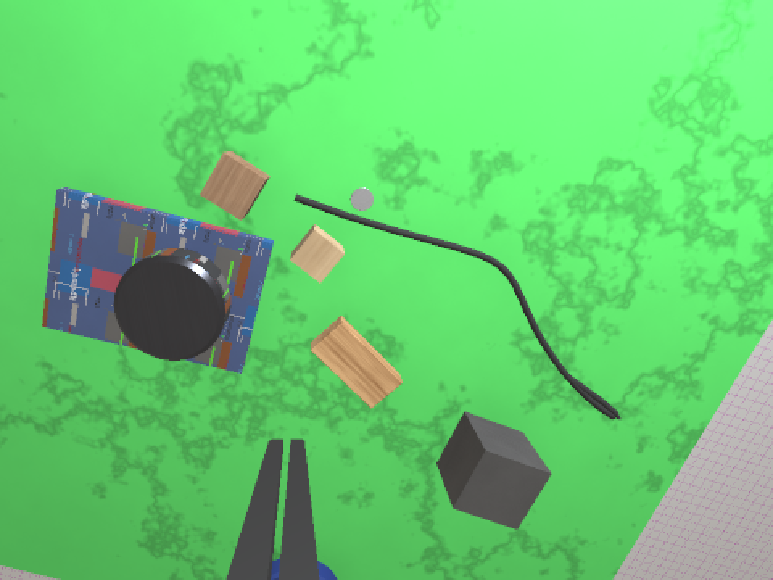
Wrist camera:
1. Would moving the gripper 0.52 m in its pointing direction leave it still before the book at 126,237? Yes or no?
No
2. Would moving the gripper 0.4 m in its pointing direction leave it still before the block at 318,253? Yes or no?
No
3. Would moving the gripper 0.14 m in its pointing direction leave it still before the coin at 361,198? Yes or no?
Yes
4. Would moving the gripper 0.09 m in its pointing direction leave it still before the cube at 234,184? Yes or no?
Yes
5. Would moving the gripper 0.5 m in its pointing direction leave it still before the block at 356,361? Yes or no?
No
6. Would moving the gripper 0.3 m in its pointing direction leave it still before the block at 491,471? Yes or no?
No
